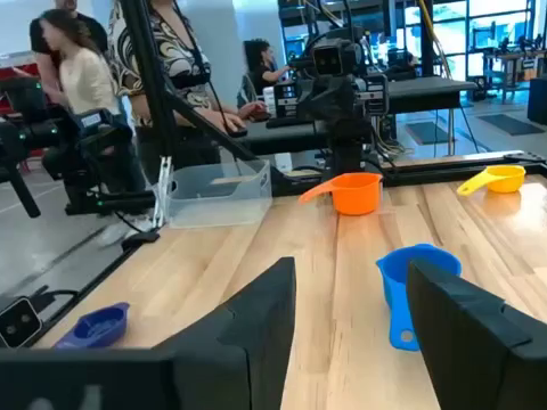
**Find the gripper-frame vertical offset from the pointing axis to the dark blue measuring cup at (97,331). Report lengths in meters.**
The gripper should go 0.21 m down.

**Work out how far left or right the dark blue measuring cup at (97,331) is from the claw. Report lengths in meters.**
0.25 m to the left, more or less.

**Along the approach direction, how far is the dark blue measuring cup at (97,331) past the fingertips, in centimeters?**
Around 23 cm to go.

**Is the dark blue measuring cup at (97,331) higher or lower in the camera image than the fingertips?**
In the camera image, the dark blue measuring cup at (97,331) appears lower than the fingertips.

